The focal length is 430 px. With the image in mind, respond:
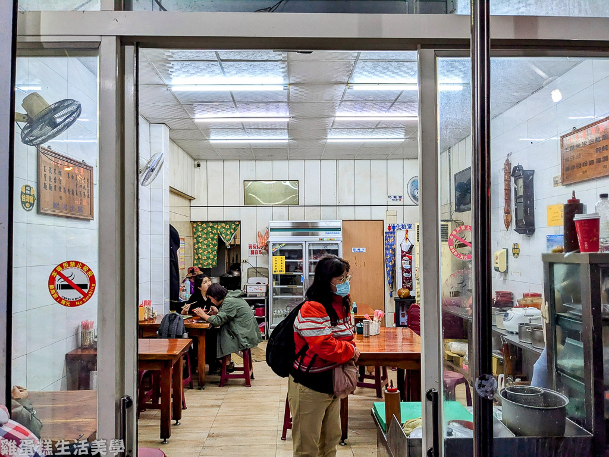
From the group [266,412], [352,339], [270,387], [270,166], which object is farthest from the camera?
[270,166]

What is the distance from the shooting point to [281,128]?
596 centimetres

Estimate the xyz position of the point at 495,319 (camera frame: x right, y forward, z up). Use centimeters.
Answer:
(62, 138, -30)

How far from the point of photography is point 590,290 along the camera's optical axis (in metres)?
1.33

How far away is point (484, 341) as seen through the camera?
2.97 ft

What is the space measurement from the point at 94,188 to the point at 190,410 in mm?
3635

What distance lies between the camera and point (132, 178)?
1363 mm

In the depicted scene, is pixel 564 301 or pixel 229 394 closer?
pixel 564 301

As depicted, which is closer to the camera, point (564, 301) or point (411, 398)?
point (564, 301)

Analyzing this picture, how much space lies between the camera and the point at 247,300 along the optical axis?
294 inches

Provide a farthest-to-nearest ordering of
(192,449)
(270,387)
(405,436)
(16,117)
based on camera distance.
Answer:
(270,387) > (192,449) > (405,436) > (16,117)

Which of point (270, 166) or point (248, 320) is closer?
point (248, 320)

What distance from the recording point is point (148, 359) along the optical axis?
3.62m

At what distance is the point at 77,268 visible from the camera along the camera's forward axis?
4.26ft

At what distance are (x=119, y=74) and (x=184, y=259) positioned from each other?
20.0ft

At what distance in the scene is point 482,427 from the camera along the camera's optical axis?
909 mm

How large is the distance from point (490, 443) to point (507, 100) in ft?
3.43

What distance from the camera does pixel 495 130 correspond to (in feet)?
4.60

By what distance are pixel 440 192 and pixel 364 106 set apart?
3847 millimetres

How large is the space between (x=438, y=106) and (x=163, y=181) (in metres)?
5.11

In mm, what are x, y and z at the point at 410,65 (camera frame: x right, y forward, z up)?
(953, 3836, 1465)

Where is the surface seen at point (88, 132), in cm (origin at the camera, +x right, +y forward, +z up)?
(-67, 133, 30)

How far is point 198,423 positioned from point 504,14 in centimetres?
399
